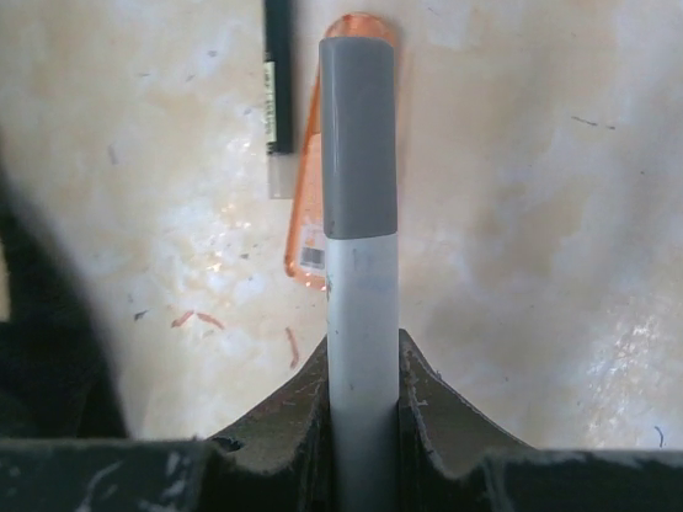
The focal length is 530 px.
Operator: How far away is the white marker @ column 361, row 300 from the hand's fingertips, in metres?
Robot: 0.064 m
